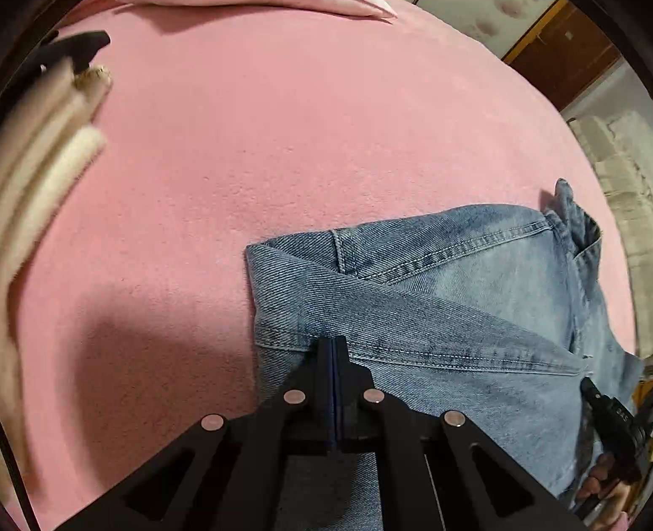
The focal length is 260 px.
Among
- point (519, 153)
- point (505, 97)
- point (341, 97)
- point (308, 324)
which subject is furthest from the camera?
point (505, 97)

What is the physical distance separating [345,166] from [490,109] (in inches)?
10.49

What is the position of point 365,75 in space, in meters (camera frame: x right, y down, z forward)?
(0.030, -0.146, 0.157)

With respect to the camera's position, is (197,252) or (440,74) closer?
(197,252)

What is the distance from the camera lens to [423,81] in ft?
0.617

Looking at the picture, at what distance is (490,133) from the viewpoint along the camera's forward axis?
196 mm

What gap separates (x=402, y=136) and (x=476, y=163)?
7.1cm

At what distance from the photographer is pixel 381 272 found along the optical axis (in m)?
0.110

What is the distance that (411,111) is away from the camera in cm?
15.6

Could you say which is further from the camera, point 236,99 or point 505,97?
point 505,97

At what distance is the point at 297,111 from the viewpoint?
0.411 ft

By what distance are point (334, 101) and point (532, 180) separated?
0.223 meters

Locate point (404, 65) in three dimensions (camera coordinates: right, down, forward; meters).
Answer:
(0.076, -0.198, 0.189)

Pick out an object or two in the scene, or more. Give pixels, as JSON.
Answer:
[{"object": "pink bed cover", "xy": [261, 142]}, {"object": "wooden cabinet", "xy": [564, 49]}]

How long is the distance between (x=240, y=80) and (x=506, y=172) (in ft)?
0.725

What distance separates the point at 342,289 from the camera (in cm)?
10.4

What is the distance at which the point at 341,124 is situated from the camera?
5.12 inches

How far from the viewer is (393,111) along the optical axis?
149 millimetres
